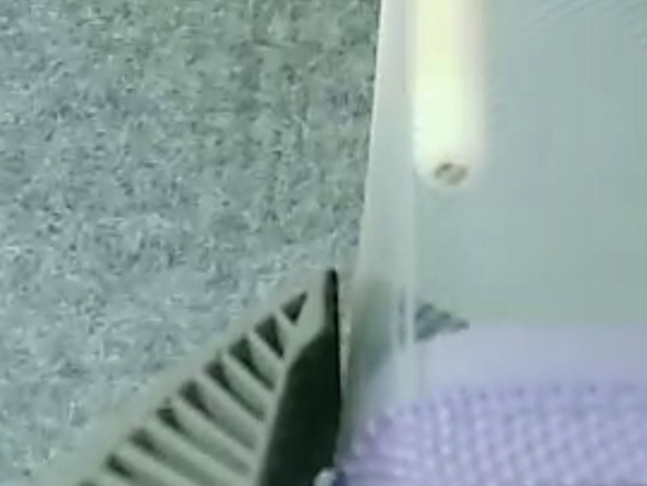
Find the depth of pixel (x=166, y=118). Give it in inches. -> 10.6
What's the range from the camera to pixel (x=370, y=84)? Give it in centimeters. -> 26.1
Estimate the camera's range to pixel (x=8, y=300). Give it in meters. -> 0.279
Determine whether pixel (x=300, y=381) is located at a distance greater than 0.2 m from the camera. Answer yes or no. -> no
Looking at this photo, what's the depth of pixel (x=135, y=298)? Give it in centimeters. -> 27.5
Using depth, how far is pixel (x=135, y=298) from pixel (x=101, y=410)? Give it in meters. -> 0.029
